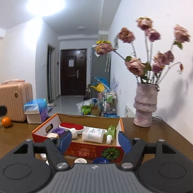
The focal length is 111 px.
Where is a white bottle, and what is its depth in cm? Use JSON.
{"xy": [93, 134], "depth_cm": 42.5}
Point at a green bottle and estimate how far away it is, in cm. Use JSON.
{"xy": [110, 131], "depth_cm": 46.8}
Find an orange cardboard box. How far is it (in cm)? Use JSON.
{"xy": [82, 152], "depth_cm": 33.3}
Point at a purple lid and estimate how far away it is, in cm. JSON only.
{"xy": [59, 131], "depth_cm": 47.3}
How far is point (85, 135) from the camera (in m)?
0.43
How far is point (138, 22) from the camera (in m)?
0.34
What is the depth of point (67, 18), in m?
2.40
